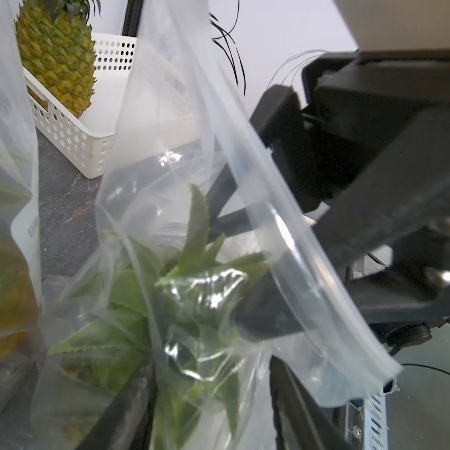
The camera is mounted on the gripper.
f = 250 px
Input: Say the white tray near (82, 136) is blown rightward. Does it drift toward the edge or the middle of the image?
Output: The middle
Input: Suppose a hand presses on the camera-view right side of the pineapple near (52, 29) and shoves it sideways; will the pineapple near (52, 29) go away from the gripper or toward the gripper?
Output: Away from the gripper
